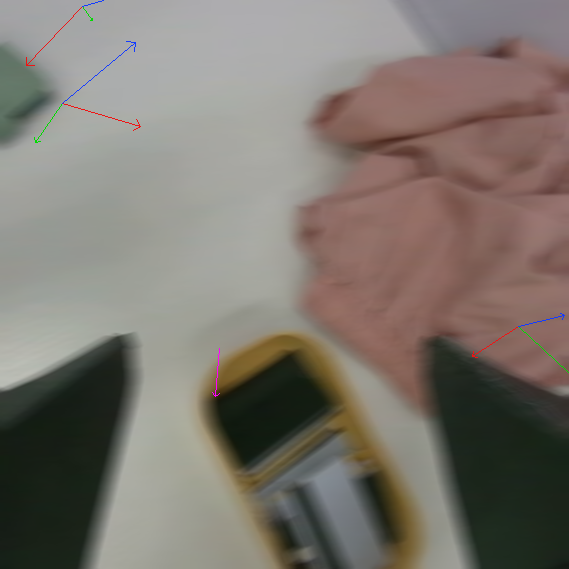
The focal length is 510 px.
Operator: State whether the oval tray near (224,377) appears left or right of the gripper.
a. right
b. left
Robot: b
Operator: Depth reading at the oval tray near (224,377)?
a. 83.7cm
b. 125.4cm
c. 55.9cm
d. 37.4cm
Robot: d
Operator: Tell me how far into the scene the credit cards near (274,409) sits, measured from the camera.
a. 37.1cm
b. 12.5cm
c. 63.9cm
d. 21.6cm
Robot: a
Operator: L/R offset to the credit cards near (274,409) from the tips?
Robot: Left: 0.4cm
